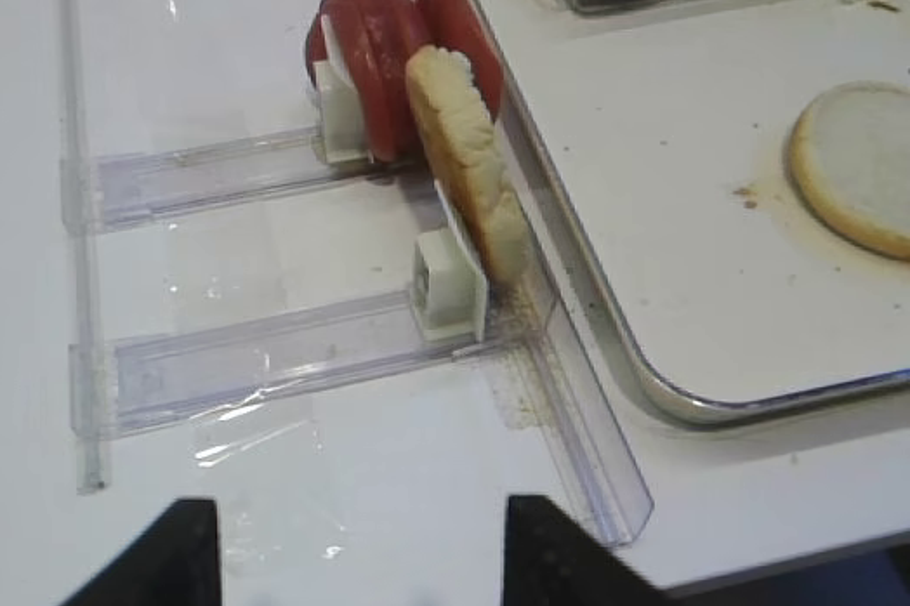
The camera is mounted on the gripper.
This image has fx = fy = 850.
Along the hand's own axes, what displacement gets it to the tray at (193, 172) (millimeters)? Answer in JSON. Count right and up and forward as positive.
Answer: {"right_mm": -71, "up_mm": 9, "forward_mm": 284}
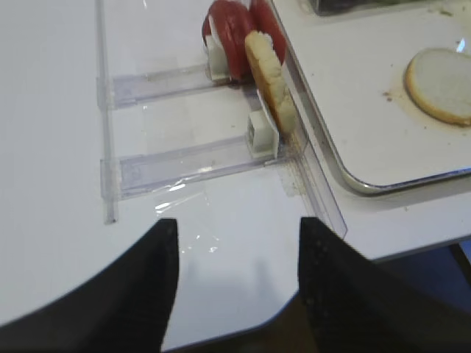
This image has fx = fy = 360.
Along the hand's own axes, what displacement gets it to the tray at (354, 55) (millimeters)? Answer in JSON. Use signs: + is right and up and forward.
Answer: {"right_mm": 129, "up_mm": 32, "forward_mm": 300}
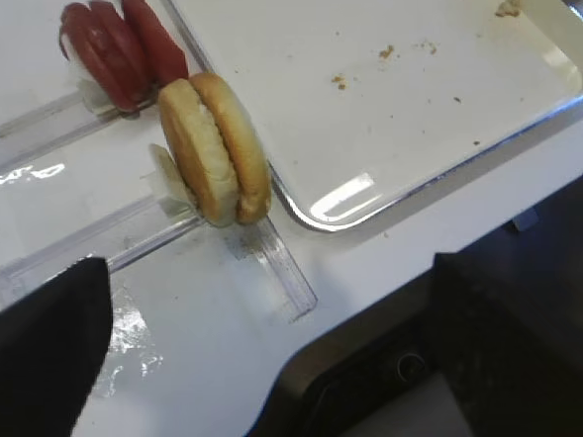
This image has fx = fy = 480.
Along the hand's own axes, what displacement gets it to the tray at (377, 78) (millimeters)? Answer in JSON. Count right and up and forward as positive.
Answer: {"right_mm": 83, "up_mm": 7, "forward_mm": 256}
